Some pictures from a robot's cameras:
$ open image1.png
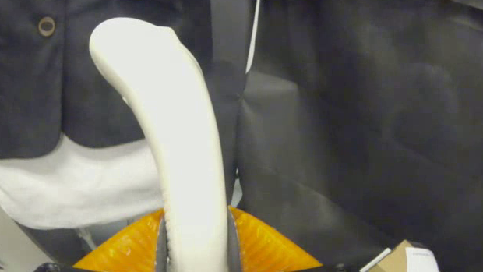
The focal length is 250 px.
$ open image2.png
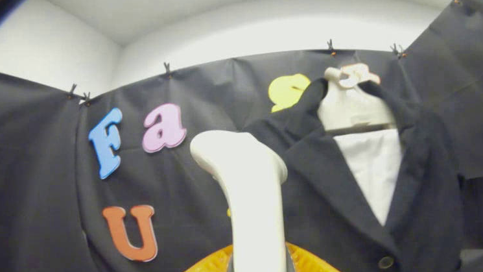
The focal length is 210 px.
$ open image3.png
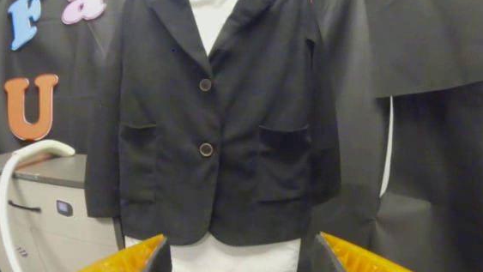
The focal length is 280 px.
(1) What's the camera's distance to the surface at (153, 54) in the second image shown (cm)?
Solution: Estimated at 145.9 cm.
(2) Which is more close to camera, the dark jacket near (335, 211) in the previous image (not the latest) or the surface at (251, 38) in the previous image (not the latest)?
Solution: The dark jacket near (335, 211) in the previous image (not the latest) is closest.
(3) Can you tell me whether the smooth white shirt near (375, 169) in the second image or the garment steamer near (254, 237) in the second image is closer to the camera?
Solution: Closer: the garment steamer
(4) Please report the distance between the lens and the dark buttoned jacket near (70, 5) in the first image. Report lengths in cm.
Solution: 22.5 cm.
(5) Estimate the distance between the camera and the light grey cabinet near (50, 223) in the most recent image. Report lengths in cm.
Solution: Depth: 47.6 cm.
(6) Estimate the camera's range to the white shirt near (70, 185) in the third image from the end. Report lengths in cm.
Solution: 33.6 cm.
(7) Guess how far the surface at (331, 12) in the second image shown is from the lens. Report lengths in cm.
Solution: Somewhere near 116.8 cm.
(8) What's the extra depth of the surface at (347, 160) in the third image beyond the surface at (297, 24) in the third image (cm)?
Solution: I'd say 50.4 cm.
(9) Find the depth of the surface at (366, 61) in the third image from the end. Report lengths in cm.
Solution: About 59.5 cm.
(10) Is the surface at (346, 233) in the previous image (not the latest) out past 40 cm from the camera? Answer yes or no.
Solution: No
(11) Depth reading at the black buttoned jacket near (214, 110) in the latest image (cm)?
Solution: 48.8 cm.
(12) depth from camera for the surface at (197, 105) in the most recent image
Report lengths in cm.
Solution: That's 48.7 cm.
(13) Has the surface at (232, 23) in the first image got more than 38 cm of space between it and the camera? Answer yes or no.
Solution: Yes
